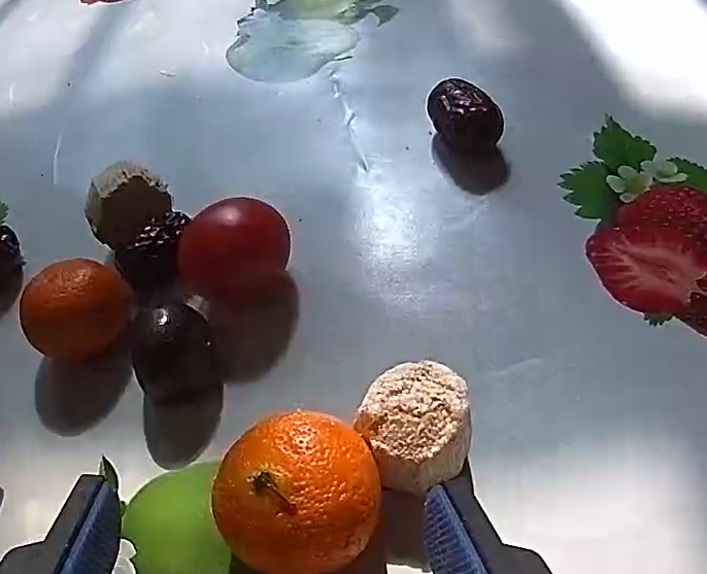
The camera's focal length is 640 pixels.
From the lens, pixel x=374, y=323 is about 168 mm away.
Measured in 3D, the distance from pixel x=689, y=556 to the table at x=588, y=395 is 47 mm.
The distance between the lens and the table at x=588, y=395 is 147 mm.
